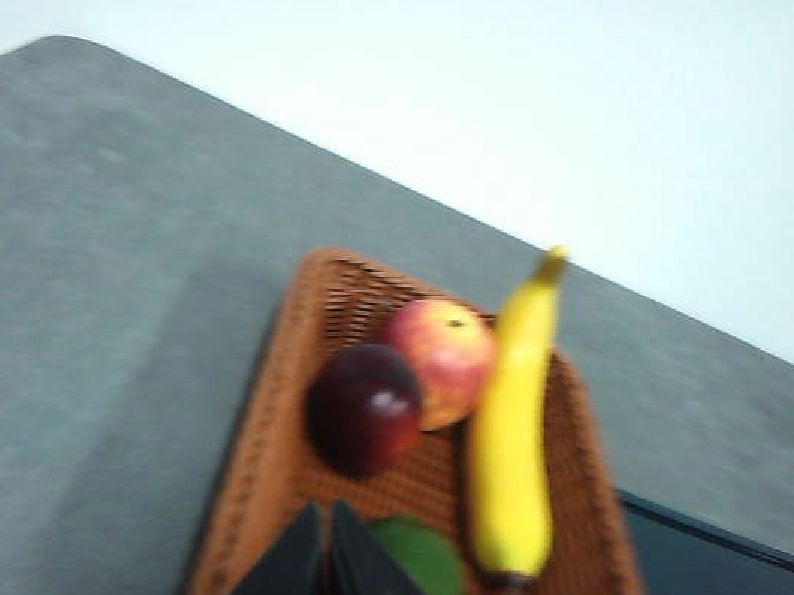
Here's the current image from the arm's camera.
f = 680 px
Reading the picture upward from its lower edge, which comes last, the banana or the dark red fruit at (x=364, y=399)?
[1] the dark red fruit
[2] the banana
1

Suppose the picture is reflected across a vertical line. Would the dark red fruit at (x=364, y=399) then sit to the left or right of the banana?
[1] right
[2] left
1

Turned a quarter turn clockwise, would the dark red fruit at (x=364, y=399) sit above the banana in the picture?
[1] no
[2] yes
2

